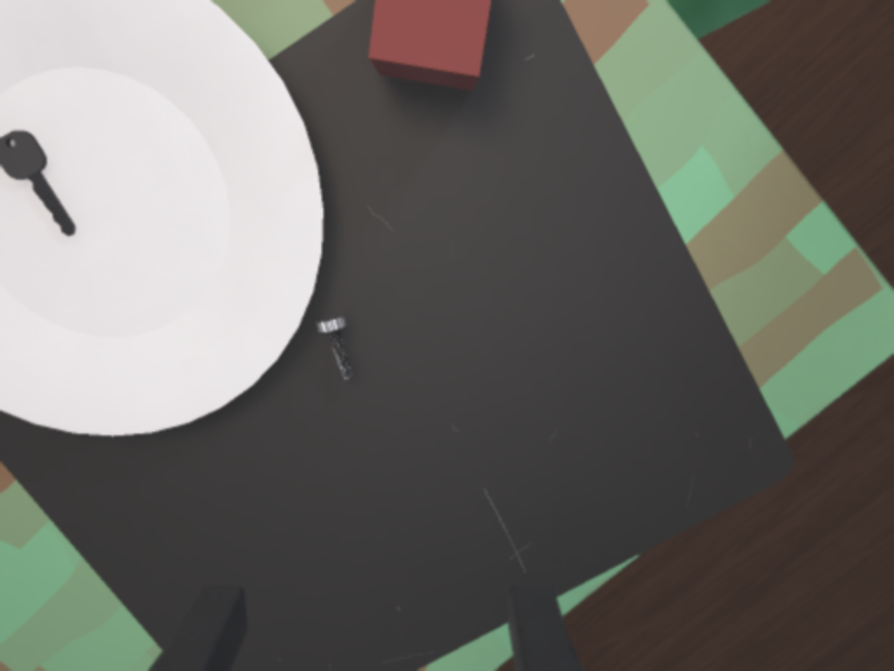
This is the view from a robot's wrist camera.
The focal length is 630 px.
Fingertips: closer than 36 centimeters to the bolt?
Yes
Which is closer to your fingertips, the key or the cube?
The cube
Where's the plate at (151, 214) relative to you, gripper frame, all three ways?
Left 12.7 centimeters, then up 5.7 centimeters, then forward 21.6 centimeters
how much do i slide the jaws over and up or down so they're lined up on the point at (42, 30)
Left 16.4 centimeters, then up 13.7 centimeters
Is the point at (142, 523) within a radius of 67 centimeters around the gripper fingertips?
Yes
